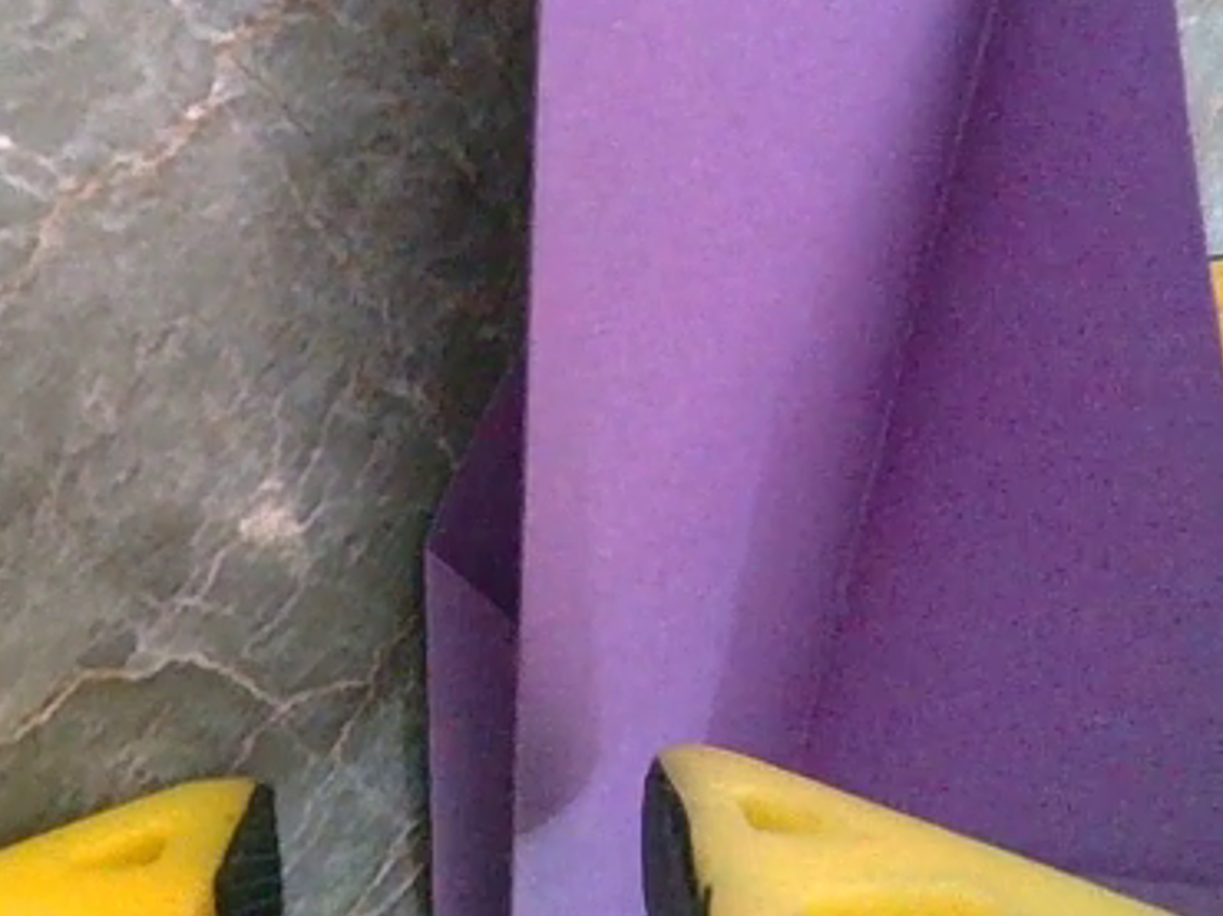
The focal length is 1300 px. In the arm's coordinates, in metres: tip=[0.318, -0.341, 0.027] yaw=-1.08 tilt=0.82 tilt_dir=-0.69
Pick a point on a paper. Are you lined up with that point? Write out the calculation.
Paper: pixel (851, 491)
Going straight down, the gripper lands at: (367, 763)
Offset right in the image ≈ 0.051 m
Offset up in the image ≈ 0.013 m
Image right, in the arm's axes = (cos(yaw), sin(yaw)) = (cos(-1.08), sin(-1.08)) = (0.471, -0.882)
Image up, in the arm's axes = (-sin(yaw), cos(yaw)) = (0.882, 0.471)
Move = offset right × image right + offset up × image up = 0.051 × (0.471, -0.882) + 0.013 × (0.882, 0.471) = (0.035, -0.039) m
Target = tip + move = (0.318, -0.341) + (0.035, -0.039) = (0.353, -0.380) m
Length of the move = √(0.035² + (-0.039)²) = 0.052 m
Lined up (within 0.02 m)? 0.052 ≥ 0.02, so no
